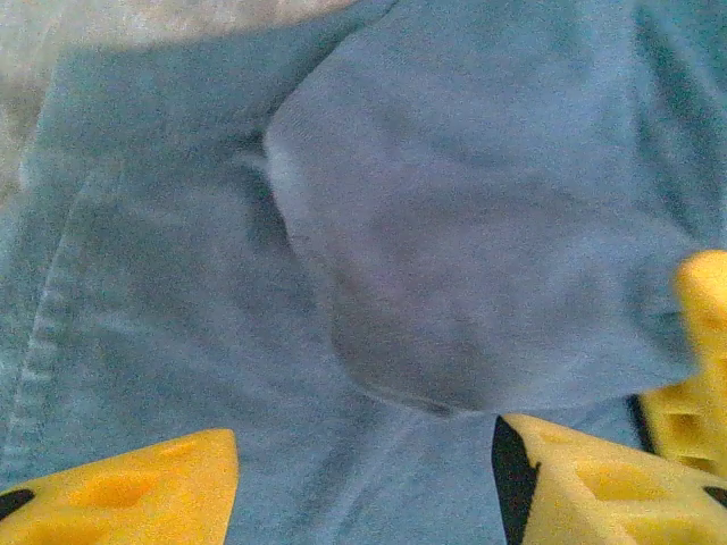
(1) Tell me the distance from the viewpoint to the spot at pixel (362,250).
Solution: Around 144mm.
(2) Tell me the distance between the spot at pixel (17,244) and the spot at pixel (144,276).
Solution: Around 28mm.
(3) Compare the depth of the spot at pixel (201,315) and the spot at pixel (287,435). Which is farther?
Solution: The spot at pixel (287,435).
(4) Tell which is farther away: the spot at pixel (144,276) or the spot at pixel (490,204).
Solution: The spot at pixel (490,204).
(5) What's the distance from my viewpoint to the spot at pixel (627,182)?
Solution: Around 203mm.
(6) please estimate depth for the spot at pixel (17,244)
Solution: Around 101mm.
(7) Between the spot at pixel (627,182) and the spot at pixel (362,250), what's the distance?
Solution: Around 139mm.
